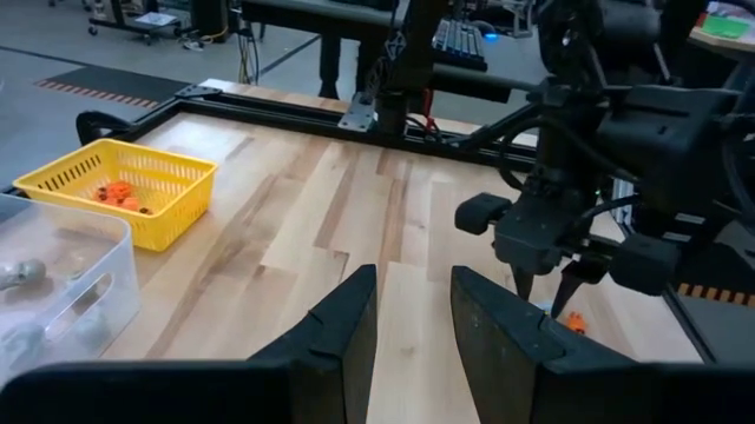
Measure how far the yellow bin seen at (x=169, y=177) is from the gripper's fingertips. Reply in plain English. roughly 17.1 in
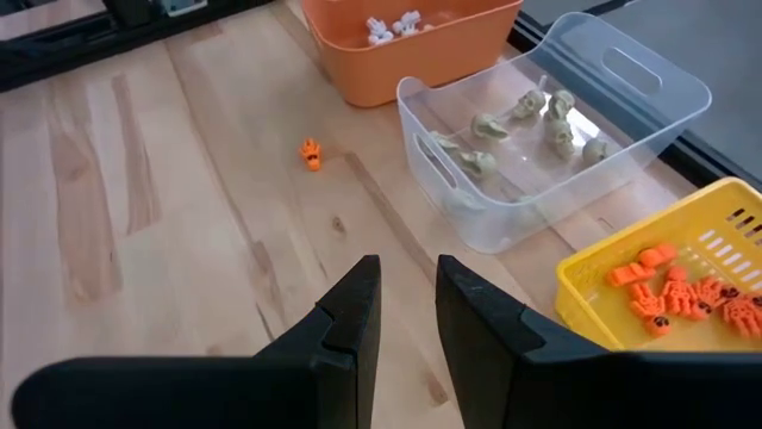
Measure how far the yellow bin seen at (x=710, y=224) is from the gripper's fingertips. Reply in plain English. roughly 11.1 in
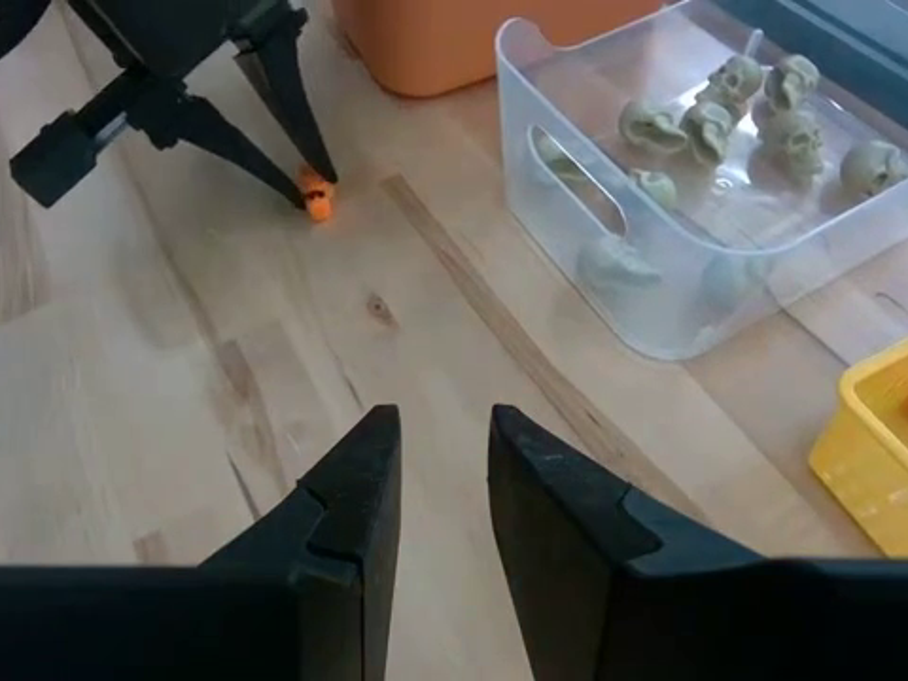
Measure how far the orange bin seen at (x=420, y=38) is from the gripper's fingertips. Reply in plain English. roughly 9.9 in
